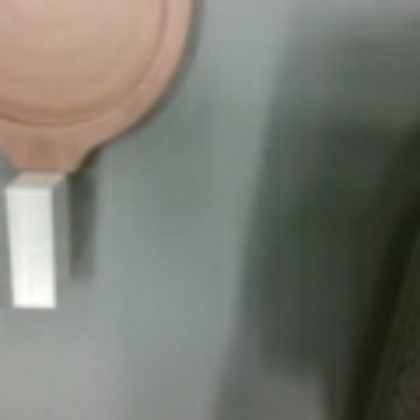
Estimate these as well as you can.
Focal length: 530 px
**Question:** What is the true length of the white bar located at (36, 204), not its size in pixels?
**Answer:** 0.063 metres.

